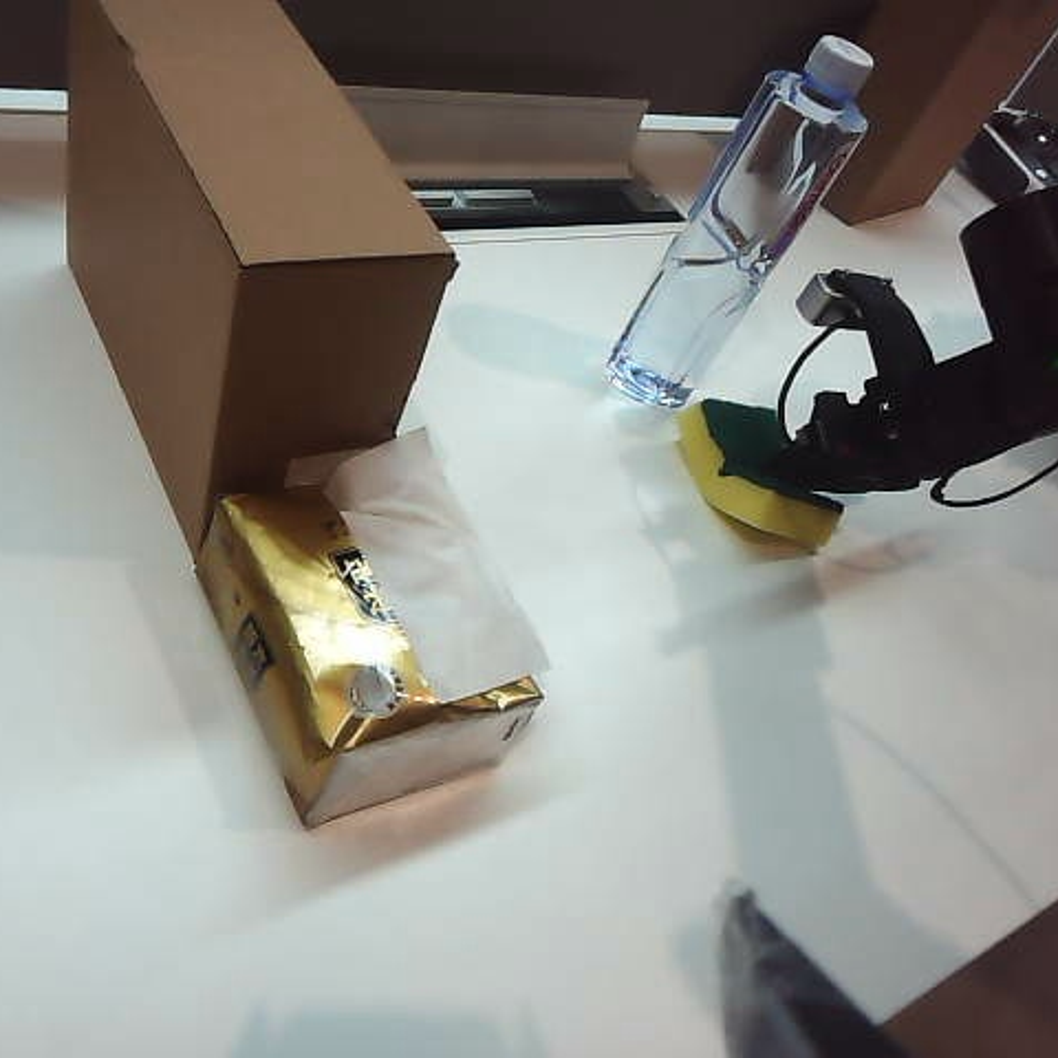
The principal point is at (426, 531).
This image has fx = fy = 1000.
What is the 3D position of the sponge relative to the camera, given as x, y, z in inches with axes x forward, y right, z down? (24.1, 7.3, -2.2)
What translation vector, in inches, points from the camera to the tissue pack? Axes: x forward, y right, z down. (14.9, -1.1, 2.9)
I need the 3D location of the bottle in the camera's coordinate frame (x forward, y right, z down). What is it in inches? (21.1, 7.9, -8.5)
